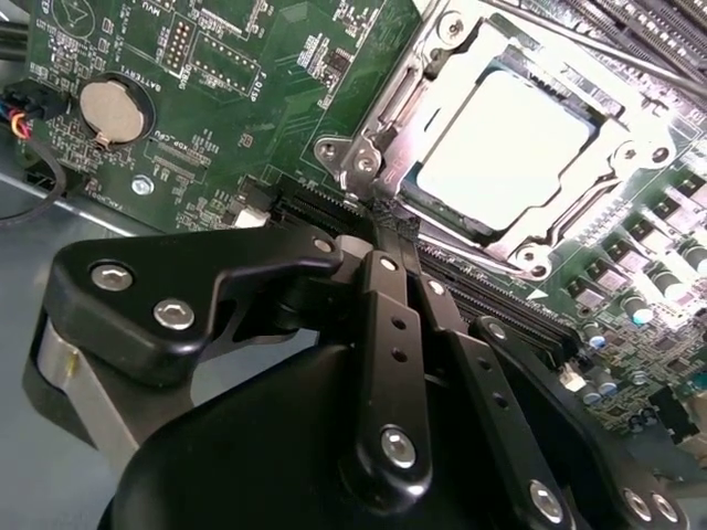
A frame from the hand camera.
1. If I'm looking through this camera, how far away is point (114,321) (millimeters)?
approx. 66 millimeters
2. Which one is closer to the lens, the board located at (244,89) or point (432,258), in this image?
the board located at (244,89)
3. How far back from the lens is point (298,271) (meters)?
approx. 0.103 meters
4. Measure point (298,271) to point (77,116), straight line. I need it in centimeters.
approx. 10.4 centimeters
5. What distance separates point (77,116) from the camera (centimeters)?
approx. 14.6 centimeters
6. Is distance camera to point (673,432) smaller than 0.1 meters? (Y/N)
N
